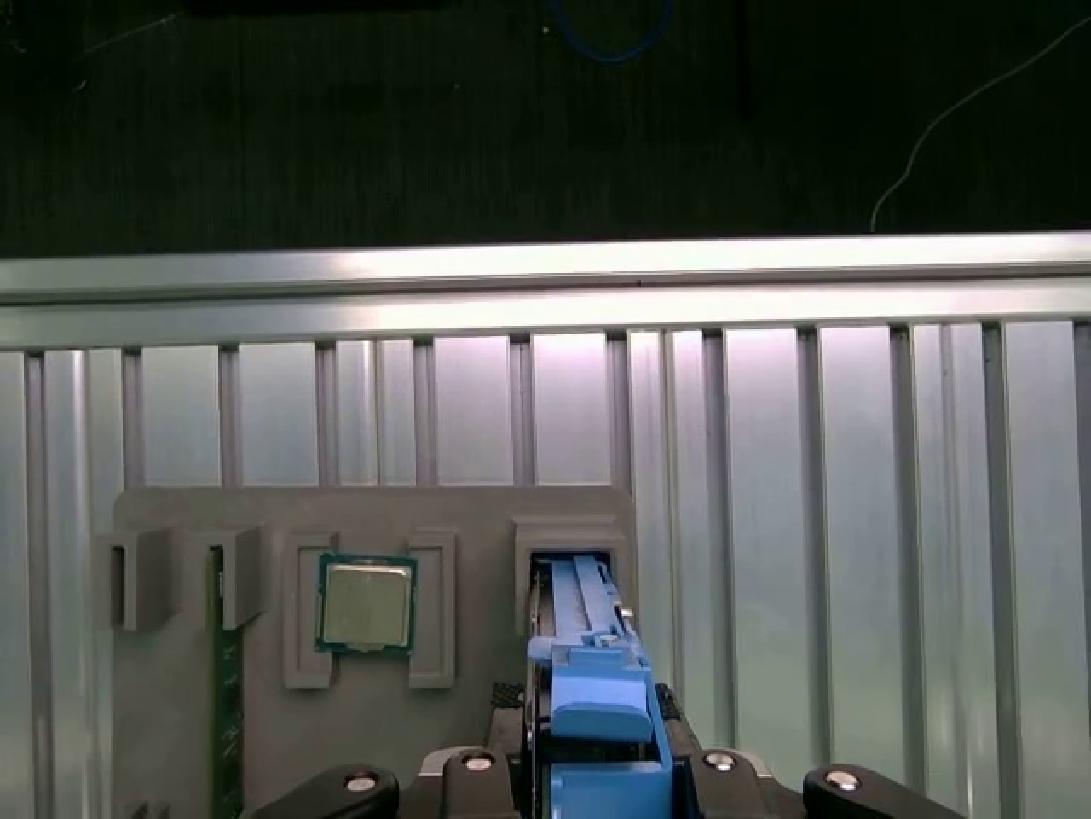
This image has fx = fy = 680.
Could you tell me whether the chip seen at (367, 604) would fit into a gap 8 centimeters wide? Yes.
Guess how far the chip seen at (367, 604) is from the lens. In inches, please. 10.0
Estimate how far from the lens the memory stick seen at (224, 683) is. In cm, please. 25.0
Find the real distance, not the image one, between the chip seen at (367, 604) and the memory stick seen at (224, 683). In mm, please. 61
